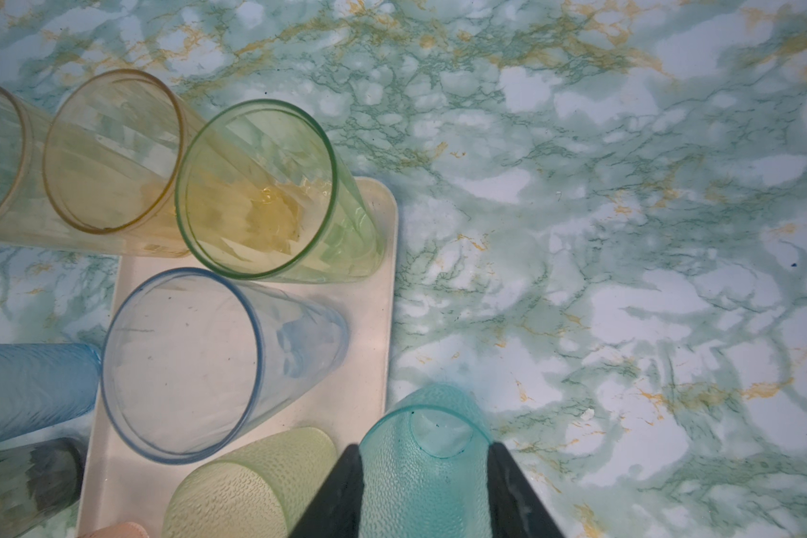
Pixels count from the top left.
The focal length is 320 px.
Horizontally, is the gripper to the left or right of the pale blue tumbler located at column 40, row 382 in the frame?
right
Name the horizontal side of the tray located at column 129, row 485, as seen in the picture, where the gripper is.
right
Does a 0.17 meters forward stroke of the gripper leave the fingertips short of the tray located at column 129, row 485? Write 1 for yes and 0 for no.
0
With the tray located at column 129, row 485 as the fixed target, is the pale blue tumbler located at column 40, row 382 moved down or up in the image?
down
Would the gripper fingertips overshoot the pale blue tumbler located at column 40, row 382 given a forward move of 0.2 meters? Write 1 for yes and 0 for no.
1
